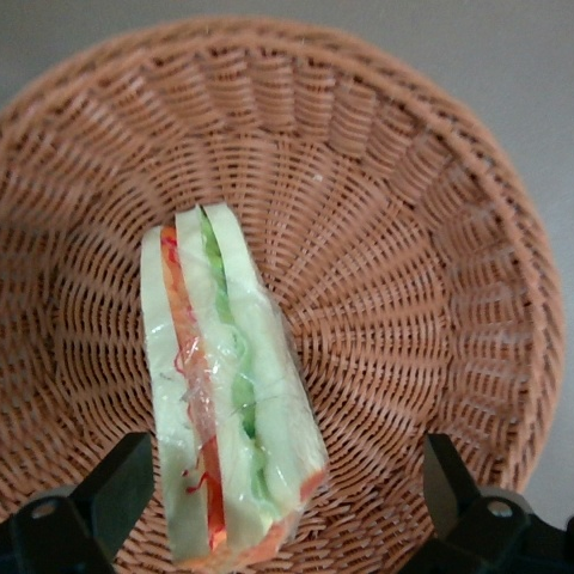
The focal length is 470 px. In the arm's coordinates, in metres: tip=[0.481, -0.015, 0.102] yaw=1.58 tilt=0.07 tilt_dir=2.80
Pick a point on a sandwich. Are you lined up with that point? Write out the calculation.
Sandwich: pixel (229, 396)
Going straight down, the gripper lands at: (291, 441)
Gap right in the picture: about -0.022 m
Gap up in the picture: about 0.017 m
Picture right, in the arm's axes = (cos(yaw), sin(yaw)) = (cos(1.58), sin(1.58)) = (-0.009, 1.000)
Picture up, in the arm's axes = (-sin(yaw), cos(yaw)) = (-1.000, -0.009)
Move = gap right * picture right + gap up * picture up = -0.022 * (-0.009, 1.000) + 0.017 * (-1.000, -0.009) = (-0.017, -0.022) m
New position = tip + move = (0.481, -0.015) + (-0.017, -0.022) = (0.464, -0.037) m
Length of the move = sqrt((-0.017)^2 + (-0.022)^2) = 0.028 m
Lined up (within 0.02 m)? 0.028 >= 0.02, so no
